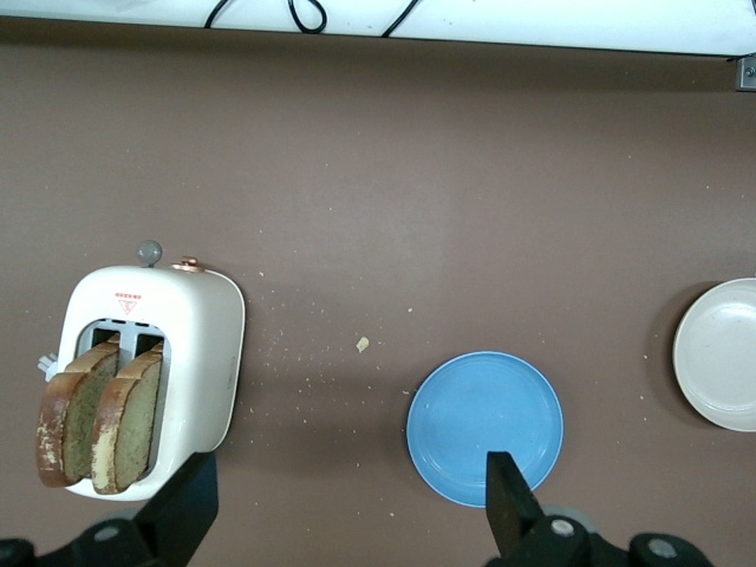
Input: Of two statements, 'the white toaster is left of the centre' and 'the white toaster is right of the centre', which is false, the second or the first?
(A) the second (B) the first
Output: A
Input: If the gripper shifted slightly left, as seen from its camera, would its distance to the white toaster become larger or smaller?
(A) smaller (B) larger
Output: A
